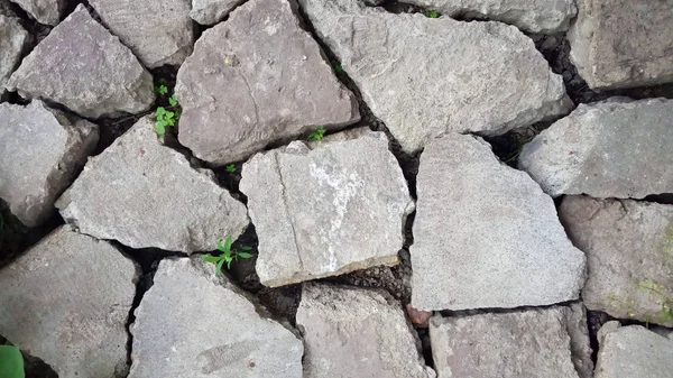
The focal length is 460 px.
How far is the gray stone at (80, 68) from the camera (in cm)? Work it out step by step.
Opposite edges: (54, 27), (144, 111)
True span ≈ 16.4 cm
Span in the image = √((144 - 54)² + (111 - 27)²) = 123 px
Depth = focal length × true span / span in the image = 460 × 16.4 / 123 = 61.3 cm
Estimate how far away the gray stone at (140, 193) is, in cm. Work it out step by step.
Opposite edges: (107, 146), (216, 248)
True span ≈ 20.1 cm
Span in the image = √((216 - 107)² + (248 - 146)²) = 149 px
Depth = focal length × true span / span in the image = 460 × 20.1 / 149 = 62.1 cm
